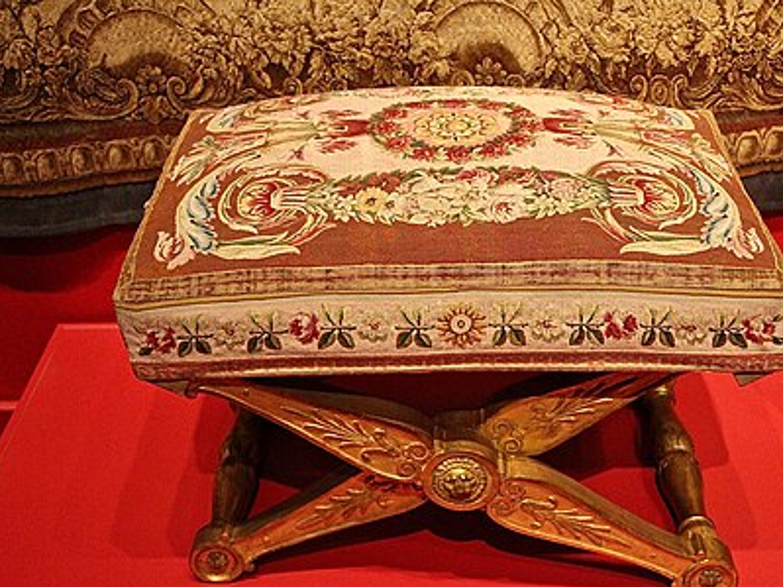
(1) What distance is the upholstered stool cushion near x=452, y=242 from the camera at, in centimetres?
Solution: The upholstered stool cushion near x=452, y=242 is at a depth of 218.0cm.
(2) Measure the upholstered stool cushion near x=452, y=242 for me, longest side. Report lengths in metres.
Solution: The actual length of the upholstered stool cushion near x=452, y=242 is close to 0.670m.
